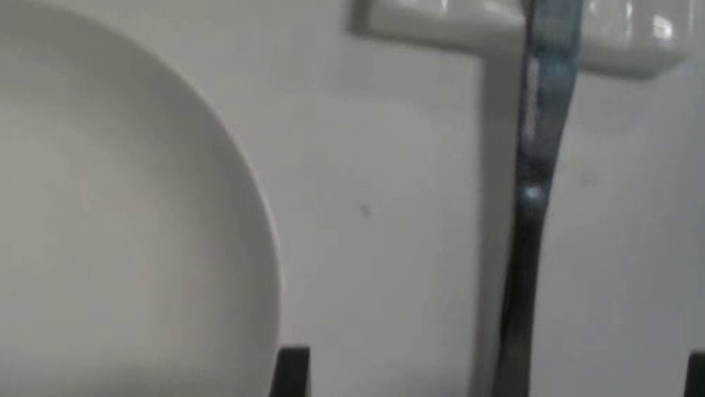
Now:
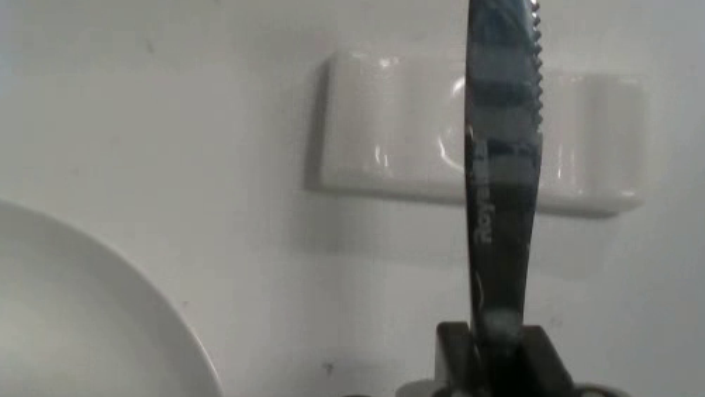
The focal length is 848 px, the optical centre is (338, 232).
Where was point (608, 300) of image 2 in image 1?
[644, 160]
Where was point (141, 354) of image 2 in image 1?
[186, 182]
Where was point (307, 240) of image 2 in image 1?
[352, 85]
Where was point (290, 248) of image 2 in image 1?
[335, 92]
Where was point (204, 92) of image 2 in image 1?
out of view
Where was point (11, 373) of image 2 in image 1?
[54, 197]
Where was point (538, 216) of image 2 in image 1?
[580, 74]
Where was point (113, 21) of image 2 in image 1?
out of view
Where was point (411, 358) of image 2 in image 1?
[450, 207]
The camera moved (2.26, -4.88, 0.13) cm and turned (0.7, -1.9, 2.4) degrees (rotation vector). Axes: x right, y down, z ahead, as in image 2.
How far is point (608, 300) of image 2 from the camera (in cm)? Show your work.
Same point in image 1: (644, 160)
Lens distortion: small
Without the rotation = (644, 160) rotated by (-0.7, 1.9, -2.4) degrees = (673, 156)
Disparity in y = 156 - 300 = -144 px
Pixels from centre = 156 - 232 = -76 px
Depth = (focal length * move down - pixels from centre * move ahead) / disparity = (848 * (-4.88) - (-76) * 0.13) / (-144) = (-4138.24 - (-9.88)) / (-144) = -4128.36 / (-144) = 28.7 cm
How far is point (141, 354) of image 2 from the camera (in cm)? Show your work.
Same point in image 1: (186, 182)
Lens distortion: small
Without the rotation = (186, 182) rotated by (-0.7, 1.9, -2.4) degrees = (213, 198)
Disparity in y = 198 - 354 = -156 px
Pixels from centre = 198 - 232 = -34 px
Depth = (focal length * move down - pixels from centre * move ahead) / disparity = (848 * (-4.88) - (-34) * 0.13) / (-156) = (-4138.24 - (-4.42)) / (-156) = -4133.82 / (-156) = 26.5 cm
